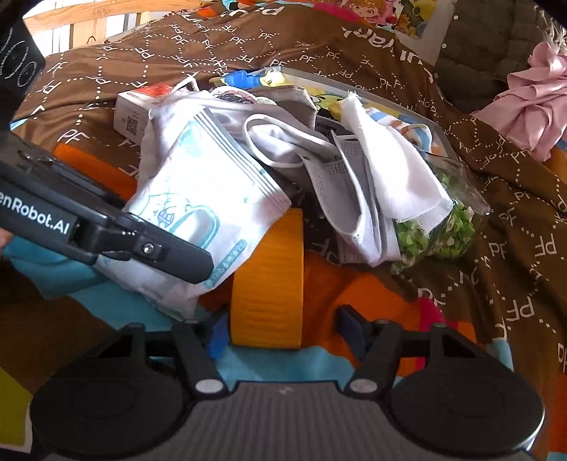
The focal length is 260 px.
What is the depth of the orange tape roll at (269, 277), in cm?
14.3
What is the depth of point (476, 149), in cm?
39.4
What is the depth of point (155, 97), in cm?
21.8
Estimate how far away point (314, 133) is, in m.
0.182
